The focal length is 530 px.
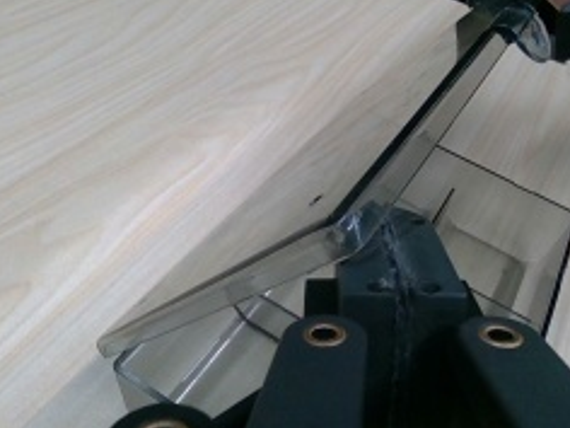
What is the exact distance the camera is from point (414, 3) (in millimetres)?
481

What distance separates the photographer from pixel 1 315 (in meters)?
0.227

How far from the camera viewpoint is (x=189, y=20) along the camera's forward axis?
16.03 inches

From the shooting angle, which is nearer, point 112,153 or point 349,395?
point 349,395

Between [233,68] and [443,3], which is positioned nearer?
[233,68]

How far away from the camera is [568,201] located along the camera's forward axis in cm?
31.9

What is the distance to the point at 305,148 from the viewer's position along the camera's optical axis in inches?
12.63

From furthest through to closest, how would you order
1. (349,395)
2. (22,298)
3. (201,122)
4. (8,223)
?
(201,122) > (8,223) > (22,298) > (349,395)

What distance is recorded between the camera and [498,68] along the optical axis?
16.62 inches

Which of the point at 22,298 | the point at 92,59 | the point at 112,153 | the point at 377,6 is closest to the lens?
the point at 22,298

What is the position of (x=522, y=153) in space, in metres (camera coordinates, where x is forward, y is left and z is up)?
(0.348, -0.164, 0.042)

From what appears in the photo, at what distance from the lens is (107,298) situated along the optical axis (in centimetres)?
23.8

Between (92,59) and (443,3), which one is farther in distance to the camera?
(443,3)

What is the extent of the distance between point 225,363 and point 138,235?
8.1 cm

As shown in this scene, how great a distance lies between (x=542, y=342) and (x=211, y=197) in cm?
23.2

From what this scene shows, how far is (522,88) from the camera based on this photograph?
0.406 m

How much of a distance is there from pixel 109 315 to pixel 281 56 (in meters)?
0.235

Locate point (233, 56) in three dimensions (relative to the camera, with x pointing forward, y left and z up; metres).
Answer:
(0.381, 0.036, 0.112)

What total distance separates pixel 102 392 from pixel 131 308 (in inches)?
1.52

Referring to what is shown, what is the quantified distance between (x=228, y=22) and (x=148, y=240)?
22.2cm

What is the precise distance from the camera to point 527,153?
0.349 metres

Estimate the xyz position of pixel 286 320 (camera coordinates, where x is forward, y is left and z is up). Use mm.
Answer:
(239, -1, -48)

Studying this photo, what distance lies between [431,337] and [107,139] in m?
0.268
